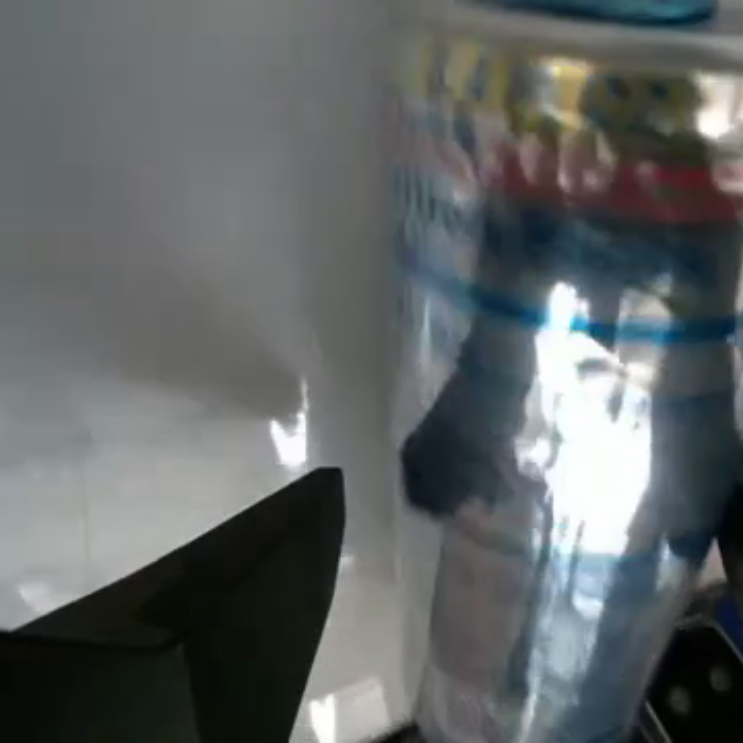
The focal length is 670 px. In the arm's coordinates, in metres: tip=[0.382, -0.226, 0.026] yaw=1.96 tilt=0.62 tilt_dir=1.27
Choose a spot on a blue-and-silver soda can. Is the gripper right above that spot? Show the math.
Blue-and-silver soda can: at (640, 162)
Going straight down, the gripper lands at: (521, 494)
Gap right in the image: about 0.003 m
Gap up in the image: about 0.060 m
Image right, in the arm's axes = (cos(yaw), sin(yaw)) = (cos(1.96), sin(1.96)) = (-0.379, 0.925)
Image up, in the arm's axes = (-sin(yaw), cos(yaw)) = (-0.925, -0.379)
Move = gap right * image right + gap up * image up = 0.003 * (-0.379, 0.925) + 0.060 * (-0.925, -0.379) = (-0.057, -0.020) m
New position = tip + move = (0.382, -0.226) + (-0.057, -0.020) = (0.325, -0.246) m
Distance to move = sqrt((-0.057)^2 + (-0.020)^2) = 0.060 m
Lined up (within 0.02 m)? 0.060 >= 0.02, so no
